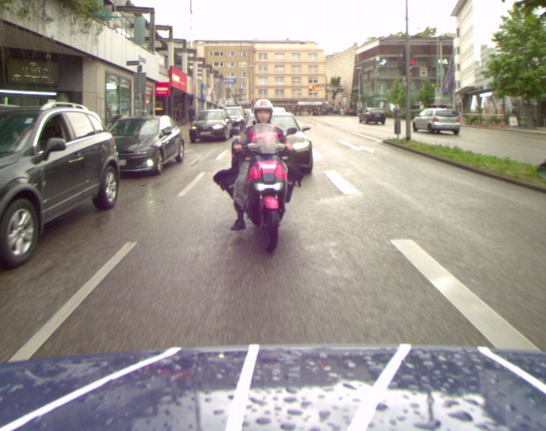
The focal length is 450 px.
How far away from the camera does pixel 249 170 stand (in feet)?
19.7

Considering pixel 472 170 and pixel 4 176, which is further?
pixel 472 170

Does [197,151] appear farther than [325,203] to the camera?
Yes

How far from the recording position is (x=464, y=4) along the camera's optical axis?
2955 inches

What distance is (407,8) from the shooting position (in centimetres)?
1563

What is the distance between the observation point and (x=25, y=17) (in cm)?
1225

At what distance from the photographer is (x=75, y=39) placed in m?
15.7

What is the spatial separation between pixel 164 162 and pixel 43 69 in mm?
9403

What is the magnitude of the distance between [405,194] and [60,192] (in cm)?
592

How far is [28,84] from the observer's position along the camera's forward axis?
16420 mm

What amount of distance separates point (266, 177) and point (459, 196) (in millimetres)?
4459

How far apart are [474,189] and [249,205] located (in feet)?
18.6

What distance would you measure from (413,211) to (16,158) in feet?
19.1

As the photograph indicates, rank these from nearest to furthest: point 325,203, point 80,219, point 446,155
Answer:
point 80,219
point 325,203
point 446,155

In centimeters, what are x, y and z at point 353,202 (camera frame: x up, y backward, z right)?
(28, -803, 138)

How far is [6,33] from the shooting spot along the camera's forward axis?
12.9m

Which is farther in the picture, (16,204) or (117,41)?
(117,41)

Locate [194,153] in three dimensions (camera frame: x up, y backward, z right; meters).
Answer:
(2.40, -16.76, -3.03)

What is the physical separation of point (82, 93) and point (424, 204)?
15710 millimetres

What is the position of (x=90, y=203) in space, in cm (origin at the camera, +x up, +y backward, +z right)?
(19, -644, -265)

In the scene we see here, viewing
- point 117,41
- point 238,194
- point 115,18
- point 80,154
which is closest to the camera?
point 238,194

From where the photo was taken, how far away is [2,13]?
11.3 metres

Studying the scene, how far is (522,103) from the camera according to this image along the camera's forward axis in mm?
50401
